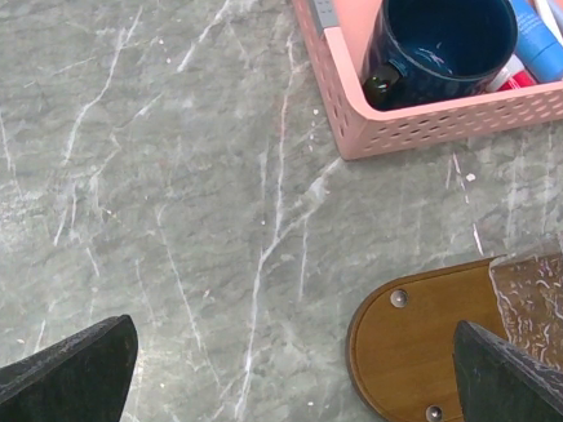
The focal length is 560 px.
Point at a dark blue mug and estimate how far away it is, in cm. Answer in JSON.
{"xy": [443, 40], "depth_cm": 41.5}
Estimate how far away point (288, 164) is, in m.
0.40
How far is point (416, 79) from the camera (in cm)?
34.6
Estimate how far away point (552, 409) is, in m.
0.09
